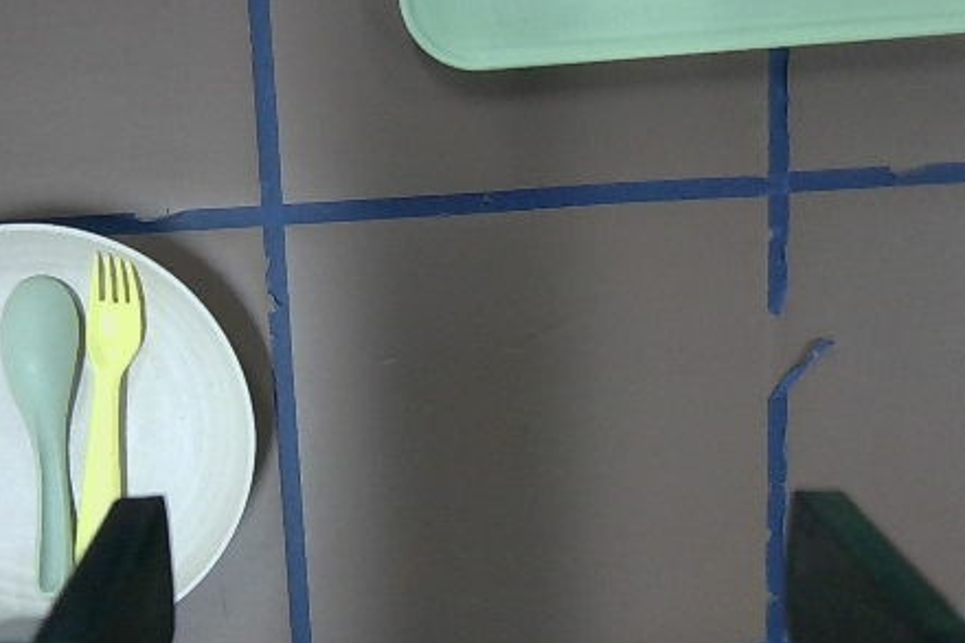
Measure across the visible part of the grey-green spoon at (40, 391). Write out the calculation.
Actual span ≈ 15.2 cm
Opposite edges: (40, 277), (40, 587)
Span in the image = 587 − 277 = 310 px
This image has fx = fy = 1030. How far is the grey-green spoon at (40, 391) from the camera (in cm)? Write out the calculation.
Distance from the camera = focal length × actual span / span in the image = 1030 × 15.2 / 310 = 50.5 cm
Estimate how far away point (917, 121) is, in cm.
48.5
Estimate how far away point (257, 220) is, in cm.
48.2
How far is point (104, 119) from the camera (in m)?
0.47
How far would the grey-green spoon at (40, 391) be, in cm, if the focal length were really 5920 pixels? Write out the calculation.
Distance from the camera = focal length × actual span / span in the image = 5920 × 15.2 / 310 = 290.3 cm
